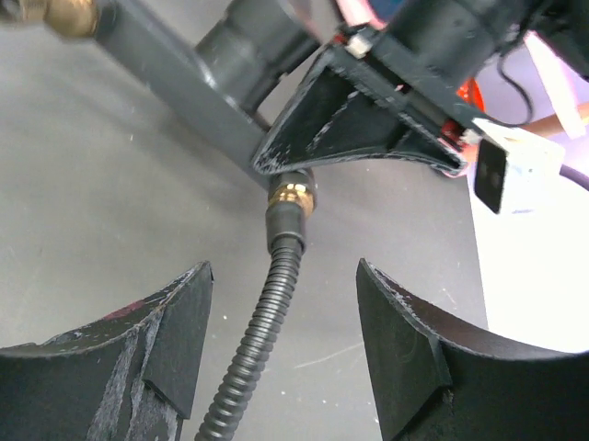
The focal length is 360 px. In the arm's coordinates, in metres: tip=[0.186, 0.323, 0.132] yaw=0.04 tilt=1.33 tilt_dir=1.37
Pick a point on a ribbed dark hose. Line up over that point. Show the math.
Ribbed dark hose: at (227, 408)
Spot straight below the gripper: (264, 277)
Error right in the image ~ -0.015 m
Error up in the image ~ -0.051 m
Image right, in the arm's axes = (cos(yaw), sin(yaw)) = (cos(0.04), sin(0.04)) = (0.999, 0.040)
Image up, in the arm's axes = (-sin(yaw), cos(yaw)) = (-0.040, 0.999)
Move = error right * image right + error up * image up = -0.015 * (0.999, 0.040) + (-0.051) * (-0.040, 0.999) = (-0.013, -0.052) m
Goal = tip + move = (0.186, 0.323) + (-0.013, -0.052) = (0.173, 0.271) m
Distance to move = sqrt((-0.013)**2 + (-0.052)**2) = 0.054 m
Lined up already (within 0.02 m)? 0.054 >= 0.02, so no
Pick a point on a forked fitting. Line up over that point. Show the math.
Forked fitting: at (72, 18)
Spot straight below the gripper: (264, 277)
Error right in the image ~ -0.087 m
Error up in the image ~ 0.117 m
Image right, in the arm's axes = (cos(yaw), sin(yaw)) = (cos(0.04), sin(0.04)) = (0.999, 0.040)
Image up, in the arm's axes = (-sin(yaw), cos(yaw)) = (-0.040, 0.999)
Move = error right * image right + error up * image up = -0.087 * (0.999, 0.040) + 0.117 * (-0.040, 0.999) = (-0.092, 0.113) m
Goal = tip + move = (0.186, 0.323) + (-0.092, 0.113) = (0.094, 0.436) m
Distance to move = sqrt((-0.092)**2 + 0.113**2) = 0.146 m
Lined up already (within 0.02 m)? 0.146 >= 0.02, so no
